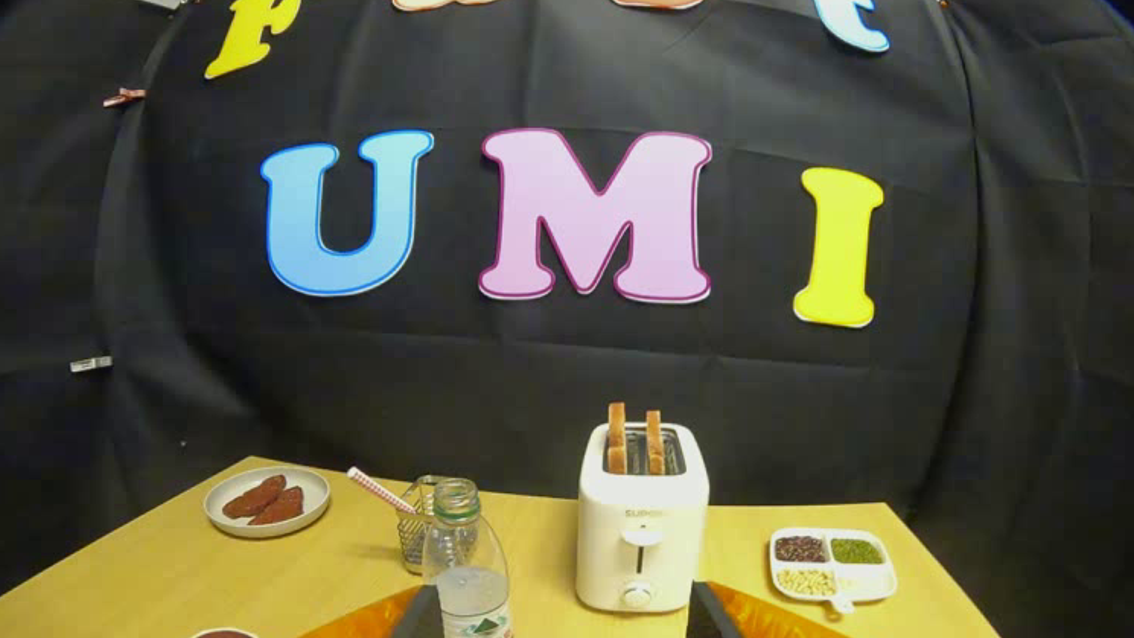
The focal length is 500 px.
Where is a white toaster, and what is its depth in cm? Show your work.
Position in the image: (644, 509)
Edges: (579, 515), (705, 519)
Size in the image = sqrt((705 - 579)^2 + (519 - 515)^2) = 126 px
Physical size: about 11.4 cm
Distance from the camera = focal length * physical size / size in the image = 500 * 11.4 / 126 = 45.2 cm
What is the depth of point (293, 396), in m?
0.809
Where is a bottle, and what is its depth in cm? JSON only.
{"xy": [468, 573], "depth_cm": 29.5}
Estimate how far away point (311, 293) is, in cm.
74.8
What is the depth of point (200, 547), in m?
0.506
